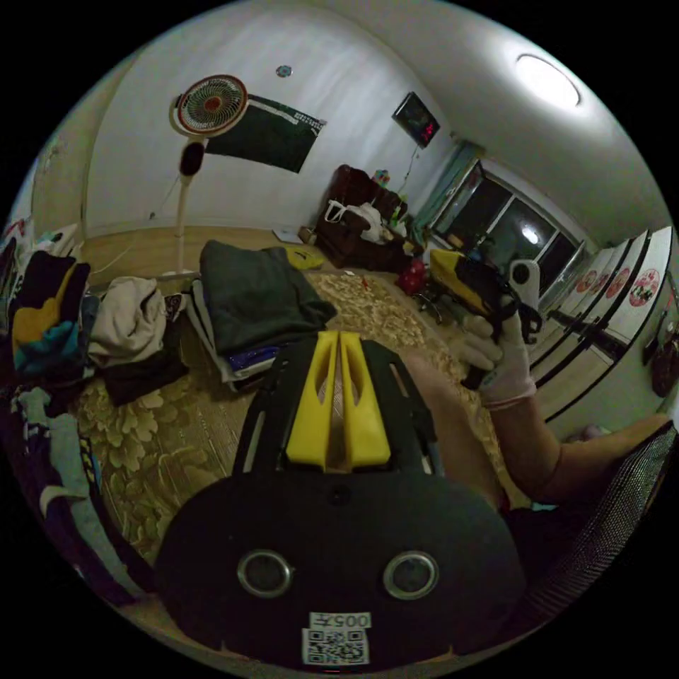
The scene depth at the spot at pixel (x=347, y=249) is 3.5 m.
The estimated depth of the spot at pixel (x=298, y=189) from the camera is 3.0 m.
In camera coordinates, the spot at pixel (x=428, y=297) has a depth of 4.4 m.
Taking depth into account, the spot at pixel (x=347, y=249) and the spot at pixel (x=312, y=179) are 1.5 m apart.
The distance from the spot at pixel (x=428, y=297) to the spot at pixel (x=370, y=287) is 3.1 m.
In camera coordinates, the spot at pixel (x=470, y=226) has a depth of 4.0 m.
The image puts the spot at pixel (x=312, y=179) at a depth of 2.9 m.
